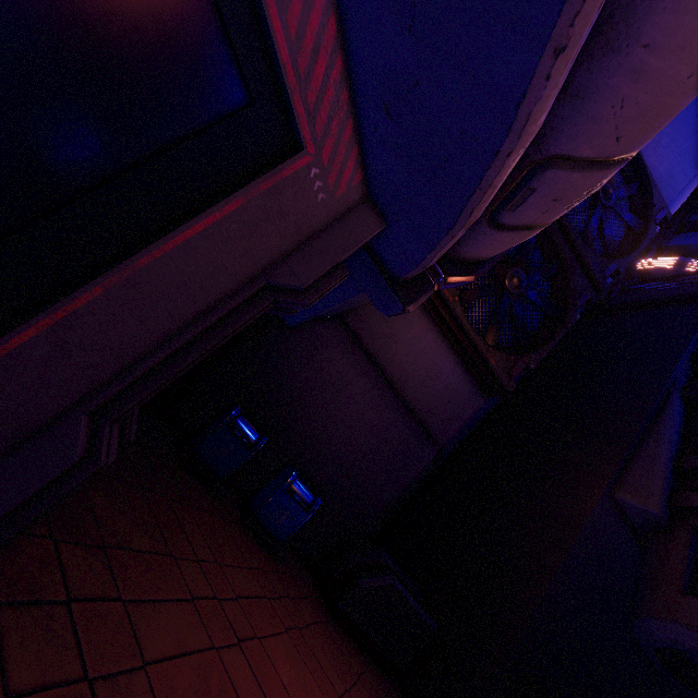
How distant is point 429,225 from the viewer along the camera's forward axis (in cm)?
208

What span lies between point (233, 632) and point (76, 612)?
1756mm

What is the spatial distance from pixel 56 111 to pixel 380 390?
7526 mm

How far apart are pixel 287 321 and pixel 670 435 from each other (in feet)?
29.2

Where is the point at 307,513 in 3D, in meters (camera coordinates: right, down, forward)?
(-0.79, 3.10, 6.59)

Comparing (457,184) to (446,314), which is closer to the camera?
(457,184)

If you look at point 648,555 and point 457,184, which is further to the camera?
point 648,555

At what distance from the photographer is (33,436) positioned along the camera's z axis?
1.73m

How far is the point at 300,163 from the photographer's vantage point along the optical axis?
6.21 feet

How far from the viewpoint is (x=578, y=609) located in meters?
6.95

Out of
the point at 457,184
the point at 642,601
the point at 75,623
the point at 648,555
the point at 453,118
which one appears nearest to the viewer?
the point at 453,118

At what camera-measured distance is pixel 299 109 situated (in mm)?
1733

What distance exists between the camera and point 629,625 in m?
7.51

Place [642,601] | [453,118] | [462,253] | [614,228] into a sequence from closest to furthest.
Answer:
[453,118] → [462,253] → [642,601] → [614,228]

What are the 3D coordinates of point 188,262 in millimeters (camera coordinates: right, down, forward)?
(-818, -441, 1774)

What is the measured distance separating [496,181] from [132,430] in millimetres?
2791

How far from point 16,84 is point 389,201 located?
172cm

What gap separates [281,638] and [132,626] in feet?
7.82

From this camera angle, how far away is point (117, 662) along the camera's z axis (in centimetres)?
203

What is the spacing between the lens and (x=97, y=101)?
1.33 m

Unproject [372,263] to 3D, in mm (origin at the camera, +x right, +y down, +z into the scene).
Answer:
(188, -687, 2799)

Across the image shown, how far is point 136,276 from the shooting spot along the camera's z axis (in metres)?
1.65

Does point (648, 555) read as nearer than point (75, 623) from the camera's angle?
No
